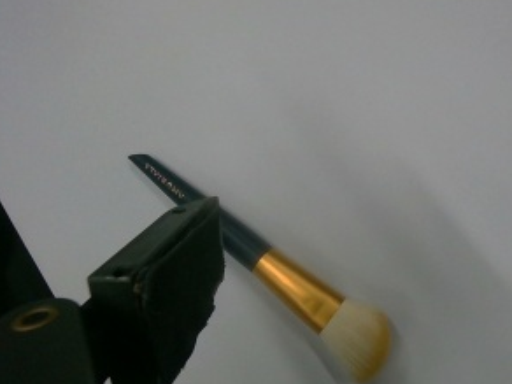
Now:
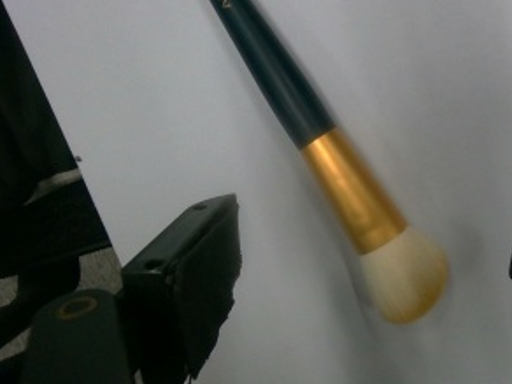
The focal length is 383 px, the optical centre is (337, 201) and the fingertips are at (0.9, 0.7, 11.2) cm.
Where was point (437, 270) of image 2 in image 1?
[382, 324]
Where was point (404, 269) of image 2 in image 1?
[353, 327]
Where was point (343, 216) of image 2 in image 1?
[295, 305]
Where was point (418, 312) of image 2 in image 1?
[378, 360]
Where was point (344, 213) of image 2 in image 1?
[295, 302]
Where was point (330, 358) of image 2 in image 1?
out of view
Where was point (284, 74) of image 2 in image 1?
[228, 224]
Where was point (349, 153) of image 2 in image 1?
[286, 260]
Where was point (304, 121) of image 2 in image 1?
[249, 249]
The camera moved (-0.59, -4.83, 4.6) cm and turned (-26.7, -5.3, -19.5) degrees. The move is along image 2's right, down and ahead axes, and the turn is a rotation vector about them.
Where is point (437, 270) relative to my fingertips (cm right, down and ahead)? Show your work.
In image 1: (382, 324)
Lens distortion: small
With the camera's turn undone = (382, 324) rotated by (26.7, 5.3, 19.5) degrees = (403, 158)
Shift in y = 158 - 270 = -112 px
Pixels from centre = 158 - 201 = -43 px
Depth = (focal length · move down - pixels from centre · move ahead) / shift = (383 · (-4.83) - (-43) · 4.6) / (-112) = (-1849.89 - (-197.8)) / (-112) = -1652.09 / (-112) = 14.8 cm
Right of the camera = (x - centre x) · depth / focal length = (437 - 337) · 14.8 / 383 = 3.9 cm
Down from the camera = (y - centre y) · depth / focal length = (270 - 201) · 14.8 / 383 = 2.7 cm
Offset = (right, down, depth) - fingertips = (3.9, 2.7, 14.8) - (0.9, 0.7, 11.2) = (3.0, 2.0, 3.6) cm
Between the fingers? no
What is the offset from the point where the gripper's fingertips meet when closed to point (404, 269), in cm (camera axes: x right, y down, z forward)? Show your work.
In image 1: (353, 327)
Lens distortion: small
With the camera's turn undone = (353, 327) rotated by (26.7, 5.3, 19.5) degrees = (376, 151)
Shift in y = 151 - 269 = -118 px
Pixels from centre = 151 - 201 = -50 px
Depth = (focal length · move down - pixels from centre · move ahead) / shift = (383 · (-4.83) - (-50) · 4.6) / (-118) = (-1849.89 - (-230)) / (-118) = -1619.89 / (-118) = 13.7 cm
Right of the camera = (x - centre x) · depth / focal length = (404 - 337) · 13.7 / 383 = 2.4 cm
Down from the camera = (y - centre y) · depth / focal length = (269 - 201) · 13.7 / 383 = 2.4 cm
Offset = (right, down, depth) - fingertips = (2.4, 2.4, 13.7) - (0.9, 0.7, 11.2) = (1.5, 1.7, 2.5) cm
Between the fingers? no
